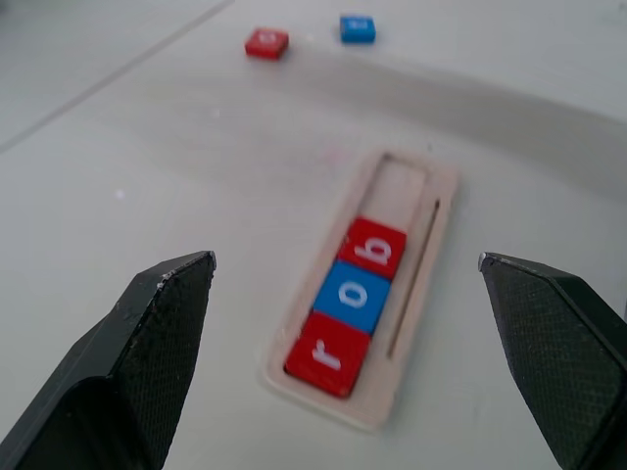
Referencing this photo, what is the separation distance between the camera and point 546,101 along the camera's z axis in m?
0.30

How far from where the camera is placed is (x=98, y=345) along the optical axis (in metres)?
0.06

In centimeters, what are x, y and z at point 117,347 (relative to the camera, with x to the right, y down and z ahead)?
(-3.1, 1.8, 6.1)

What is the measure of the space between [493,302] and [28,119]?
1.042 feet

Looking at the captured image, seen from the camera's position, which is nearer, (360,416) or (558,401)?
(558,401)

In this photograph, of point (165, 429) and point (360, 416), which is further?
point (360, 416)

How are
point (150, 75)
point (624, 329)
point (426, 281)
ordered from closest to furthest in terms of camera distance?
point (624, 329) < point (426, 281) < point (150, 75)

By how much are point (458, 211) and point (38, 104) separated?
0.30m

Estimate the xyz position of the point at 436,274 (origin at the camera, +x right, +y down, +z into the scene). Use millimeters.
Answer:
(67, 21, 210)

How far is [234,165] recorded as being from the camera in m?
0.25

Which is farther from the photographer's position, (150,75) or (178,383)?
(150,75)

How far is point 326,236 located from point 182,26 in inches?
10.16

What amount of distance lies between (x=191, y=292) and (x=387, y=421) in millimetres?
121

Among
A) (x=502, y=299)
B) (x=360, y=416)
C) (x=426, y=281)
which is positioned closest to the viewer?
(x=502, y=299)

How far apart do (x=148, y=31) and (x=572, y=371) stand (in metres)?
0.39

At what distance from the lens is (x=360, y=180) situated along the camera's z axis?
24.4 centimetres

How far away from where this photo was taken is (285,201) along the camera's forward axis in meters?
0.24

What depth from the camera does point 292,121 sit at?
0.918 ft

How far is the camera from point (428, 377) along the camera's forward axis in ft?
0.58

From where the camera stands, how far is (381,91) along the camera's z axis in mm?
303

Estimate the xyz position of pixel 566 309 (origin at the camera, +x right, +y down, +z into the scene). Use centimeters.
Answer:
(4.5, 1.3, 6.8)

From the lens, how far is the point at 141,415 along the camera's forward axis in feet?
0.21

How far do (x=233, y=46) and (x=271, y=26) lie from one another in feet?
0.15
